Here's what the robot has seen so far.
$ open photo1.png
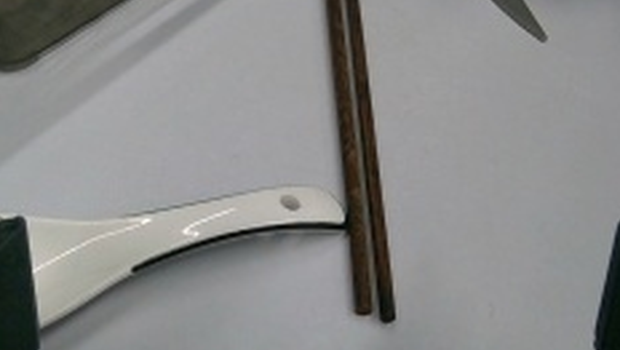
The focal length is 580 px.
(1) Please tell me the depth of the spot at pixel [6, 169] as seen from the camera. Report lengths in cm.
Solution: about 18.1 centimeters
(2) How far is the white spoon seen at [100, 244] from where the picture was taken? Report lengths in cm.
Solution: about 15.4 centimeters
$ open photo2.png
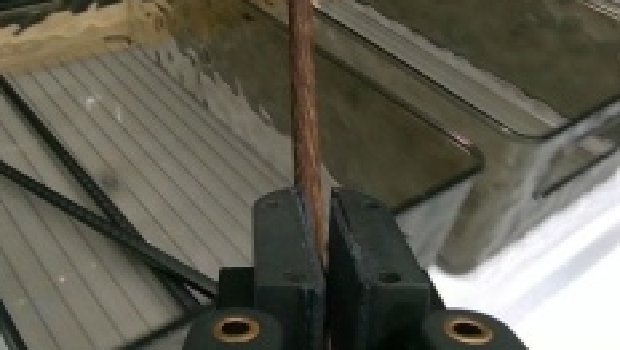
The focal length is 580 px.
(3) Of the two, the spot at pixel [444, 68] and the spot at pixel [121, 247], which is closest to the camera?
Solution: the spot at pixel [121, 247]
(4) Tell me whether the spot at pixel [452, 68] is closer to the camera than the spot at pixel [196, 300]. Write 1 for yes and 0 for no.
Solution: 0
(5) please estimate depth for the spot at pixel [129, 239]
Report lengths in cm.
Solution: about 24.1 centimeters
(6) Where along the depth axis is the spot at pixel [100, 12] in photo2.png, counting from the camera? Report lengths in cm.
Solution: about 34.8 centimeters
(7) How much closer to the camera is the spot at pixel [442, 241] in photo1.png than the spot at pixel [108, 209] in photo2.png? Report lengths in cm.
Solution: 6.5 centimeters
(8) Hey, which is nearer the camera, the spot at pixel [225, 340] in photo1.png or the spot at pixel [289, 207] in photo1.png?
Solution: the spot at pixel [225, 340] in photo1.png
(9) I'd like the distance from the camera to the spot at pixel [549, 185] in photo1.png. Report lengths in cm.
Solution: about 21.5 centimeters
